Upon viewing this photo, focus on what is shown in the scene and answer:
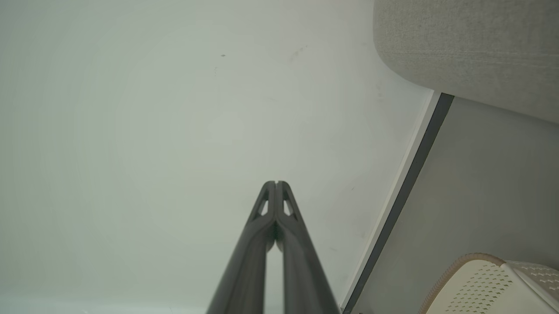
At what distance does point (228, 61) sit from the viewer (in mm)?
485

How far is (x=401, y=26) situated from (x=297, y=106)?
302mm

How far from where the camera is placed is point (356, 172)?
64.1cm

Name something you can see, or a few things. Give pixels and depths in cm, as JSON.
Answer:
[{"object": "seat", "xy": [472, 52], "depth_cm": 17.9}]

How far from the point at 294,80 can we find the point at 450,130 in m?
0.443

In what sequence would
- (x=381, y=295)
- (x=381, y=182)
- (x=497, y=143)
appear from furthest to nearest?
(x=381, y=295) → (x=381, y=182) → (x=497, y=143)

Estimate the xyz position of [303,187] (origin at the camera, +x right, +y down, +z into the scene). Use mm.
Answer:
(76, 42, 658)

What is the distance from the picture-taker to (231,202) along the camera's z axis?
0.673 m

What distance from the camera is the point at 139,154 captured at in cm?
57.9

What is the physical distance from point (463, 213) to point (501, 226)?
91 mm

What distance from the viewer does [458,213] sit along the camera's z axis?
20.46 inches

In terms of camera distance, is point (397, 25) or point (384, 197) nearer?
point (397, 25)

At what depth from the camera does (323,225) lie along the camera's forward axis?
0.736 metres

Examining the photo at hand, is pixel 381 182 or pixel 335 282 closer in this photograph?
pixel 381 182

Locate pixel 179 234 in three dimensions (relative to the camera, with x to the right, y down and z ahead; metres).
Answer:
(-0.345, 0.212, 0.727)

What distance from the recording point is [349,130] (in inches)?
22.76

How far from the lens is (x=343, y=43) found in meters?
0.477

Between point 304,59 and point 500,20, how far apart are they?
1.289 ft
